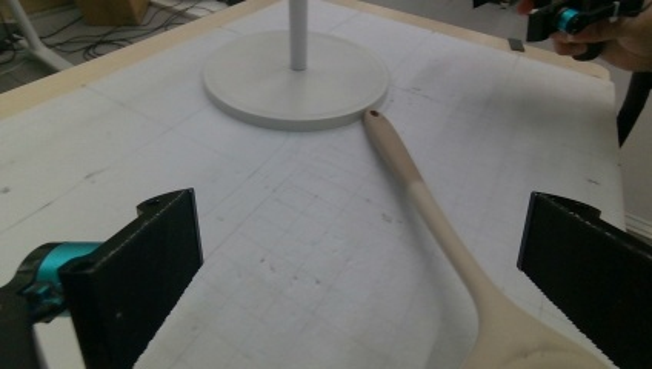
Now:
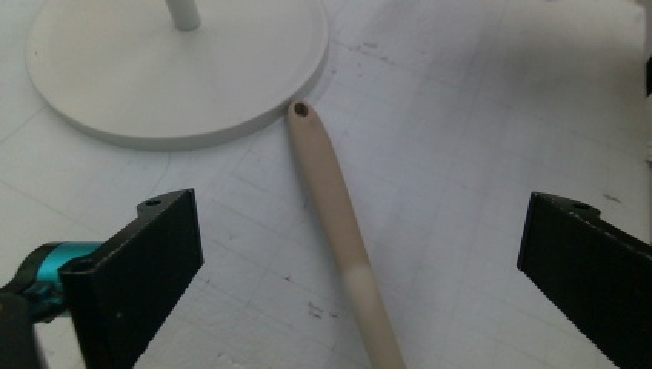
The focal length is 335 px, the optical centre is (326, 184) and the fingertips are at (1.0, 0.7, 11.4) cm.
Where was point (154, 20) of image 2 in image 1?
[277, 64]
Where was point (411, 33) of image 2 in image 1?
[444, 84]
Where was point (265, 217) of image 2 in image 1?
[351, 168]
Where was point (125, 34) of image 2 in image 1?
[259, 70]
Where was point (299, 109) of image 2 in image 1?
[372, 113]
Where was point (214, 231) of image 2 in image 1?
[319, 172]
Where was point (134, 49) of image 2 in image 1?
[265, 78]
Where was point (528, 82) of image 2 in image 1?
[528, 115]
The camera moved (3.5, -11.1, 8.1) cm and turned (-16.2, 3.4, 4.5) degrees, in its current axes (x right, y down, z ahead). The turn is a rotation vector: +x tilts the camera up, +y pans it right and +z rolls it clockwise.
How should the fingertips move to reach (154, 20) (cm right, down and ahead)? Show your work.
In image 1: (277, 64)
Lens distortion: small
Corrected for the turn = (277, 64) rotated by (16.2, -3.4, -4.5) degrees = (232, -55)
Shift in x = 232 - 154 = 78 px
Pixels from centre = 232 - 326 = -94 px
Depth = (focal length · move right - pixels from centre · move ahead) / shift = (335 · 3.5 - (-94) · 8.1) / 78 = (1172.5 - (-761.4)) / 78 = 1933.9 / 78 = 24.8 cm
Right of the camera ≈ -12.9 cm
Down from the camera ≈ -12.2 cm
Offset = (right, down, depth) - fingertips = (-12.9, -12.2, 24.8) - (1.0, 0.7, 11.4) = (-13.9, -12.9, 13.4) cm
Between the fingers? no
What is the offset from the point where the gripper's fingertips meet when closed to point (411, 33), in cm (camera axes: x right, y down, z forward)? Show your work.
In image 1: (444, 84)
Lens distortion: small
Corrected for the turn = (444, 84) rotated by (16.2, -3.4, -4.5) degrees = (424, -39)
Shift in y = -39 - 33 = -72 px
Pixels from centre = -39 - 184 = -223 px
Depth = (focal length · move down - pixels from centre · move ahead) / shift = (335 · (-11.1) - (-223) · 8.1) / (-72) = (-3718.5 - (-1806.3)) / (-72) = -1912.2 / (-72) = 26.6 cm
Right of the camera ≈ 6.8 cm
Down from the camera ≈ -12.1 cm
Offset = (right, down, depth) - fingertips = (6.8, -12.1, 26.6) - (1.0, 0.7, 11.4) = (5.8, -12.8, 15.2) cm
Between the fingers? no
